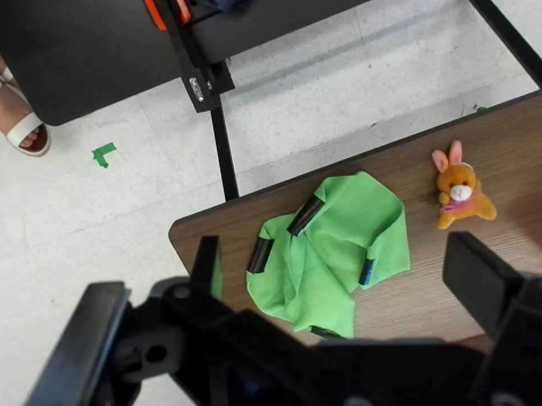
Point to a plush rabbit.

(462, 194)

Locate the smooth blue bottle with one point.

I can't see the smooth blue bottle here.

The point at (278, 32): more than 90 centimeters from the lens or not? Answer yes or no.

No

camera to the point at (33, 365) longer than camera to the green cloth at (329, 247)? Answer yes or no.

Yes

depth of the point at (376, 32)
Tell me briefly.

That's 106.5 centimeters.

